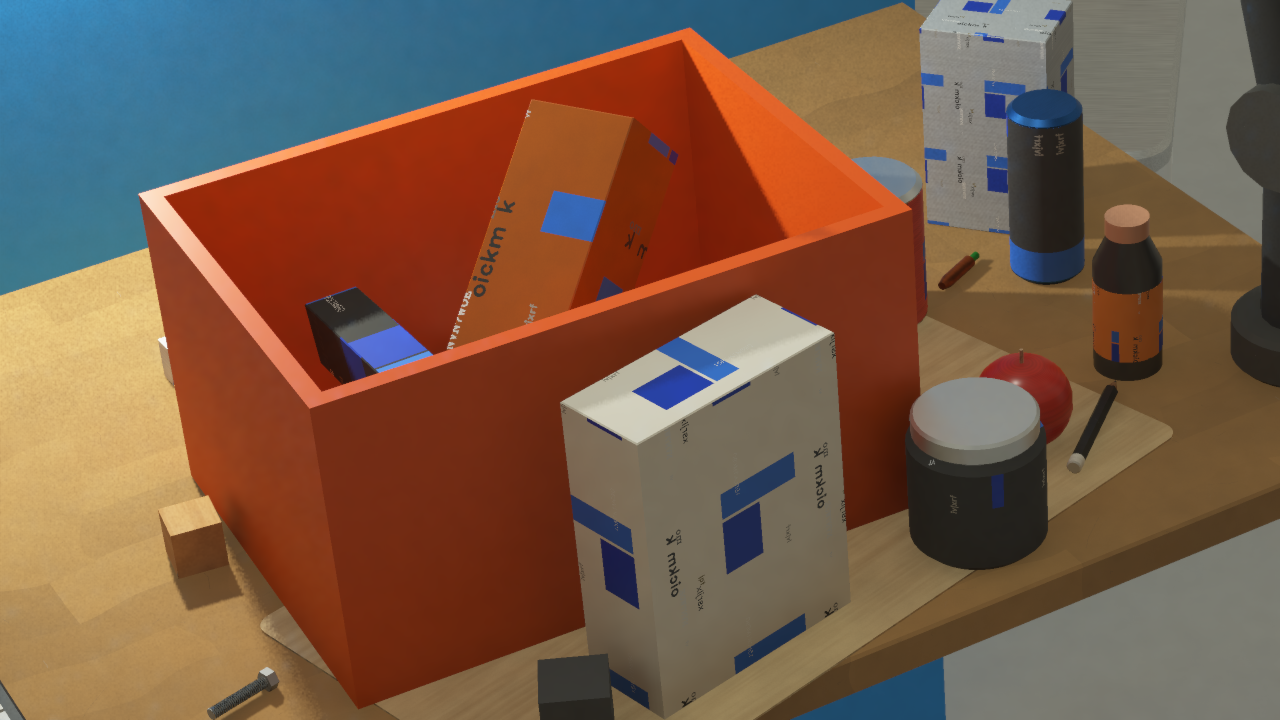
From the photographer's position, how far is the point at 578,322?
6.511ft

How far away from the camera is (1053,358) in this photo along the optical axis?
231.2 centimetres

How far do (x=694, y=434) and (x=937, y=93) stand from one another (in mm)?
567

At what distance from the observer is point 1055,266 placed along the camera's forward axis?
7.813ft

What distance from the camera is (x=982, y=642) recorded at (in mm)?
3397

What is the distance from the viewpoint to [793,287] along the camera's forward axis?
2.05 m

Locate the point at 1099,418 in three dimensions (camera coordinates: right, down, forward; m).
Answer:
(0.305, 0.039, 2.227)

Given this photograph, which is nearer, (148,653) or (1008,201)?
(148,653)

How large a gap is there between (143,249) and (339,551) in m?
0.63

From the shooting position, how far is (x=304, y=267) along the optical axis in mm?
2226

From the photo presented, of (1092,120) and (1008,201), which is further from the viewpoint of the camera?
(1092,120)

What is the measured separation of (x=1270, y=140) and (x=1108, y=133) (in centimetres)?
115.6

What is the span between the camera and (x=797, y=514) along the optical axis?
2025mm

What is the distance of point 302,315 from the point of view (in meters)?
2.24

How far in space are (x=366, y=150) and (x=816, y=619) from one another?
43.6 centimetres

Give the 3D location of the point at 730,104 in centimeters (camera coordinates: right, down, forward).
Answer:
(6.0, -17.0, 223.7)

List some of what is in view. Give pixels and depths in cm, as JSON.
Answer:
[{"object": "plug", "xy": [958, 271], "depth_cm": 240.4}, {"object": "jar", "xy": [976, 473], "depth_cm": 206.6}]
